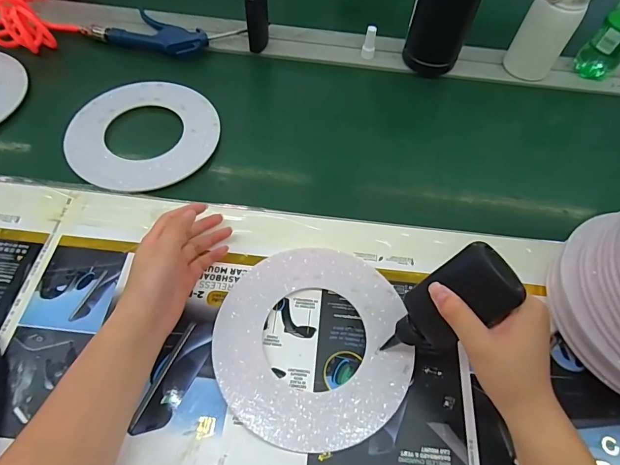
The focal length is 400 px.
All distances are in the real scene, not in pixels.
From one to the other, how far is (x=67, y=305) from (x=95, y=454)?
164 millimetres

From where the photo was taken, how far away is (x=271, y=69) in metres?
0.640

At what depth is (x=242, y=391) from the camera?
371mm

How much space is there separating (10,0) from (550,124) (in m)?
0.856

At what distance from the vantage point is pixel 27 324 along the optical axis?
0.401m

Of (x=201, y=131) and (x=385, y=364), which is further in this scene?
(x=201, y=131)

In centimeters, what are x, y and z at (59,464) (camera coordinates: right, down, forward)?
(-17.8, 16.4, 29.0)

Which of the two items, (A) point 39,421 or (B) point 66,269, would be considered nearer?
(A) point 39,421

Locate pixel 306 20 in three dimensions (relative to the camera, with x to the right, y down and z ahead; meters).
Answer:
(-0.009, -0.568, 1.038)

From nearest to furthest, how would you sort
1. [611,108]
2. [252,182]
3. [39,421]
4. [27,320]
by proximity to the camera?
[39,421], [27,320], [252,182], [611,108]

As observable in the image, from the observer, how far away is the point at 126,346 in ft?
1.072

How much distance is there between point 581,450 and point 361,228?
28.4 cm

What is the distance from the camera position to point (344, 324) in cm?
41.3

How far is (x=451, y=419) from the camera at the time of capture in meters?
0.372

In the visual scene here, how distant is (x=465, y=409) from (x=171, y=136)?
1.544 ft

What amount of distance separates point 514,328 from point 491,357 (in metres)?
0.028

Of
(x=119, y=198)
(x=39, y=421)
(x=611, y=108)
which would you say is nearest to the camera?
(x=39, y=421)

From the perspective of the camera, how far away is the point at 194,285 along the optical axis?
0.424 m

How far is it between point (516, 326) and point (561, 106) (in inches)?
21.21

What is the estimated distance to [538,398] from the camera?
0.284 meters

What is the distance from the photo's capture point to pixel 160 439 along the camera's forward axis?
0.355 m

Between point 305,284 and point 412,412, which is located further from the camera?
point 305,284

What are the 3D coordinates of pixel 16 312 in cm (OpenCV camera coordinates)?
(-29.5, 8.0, 40.6)
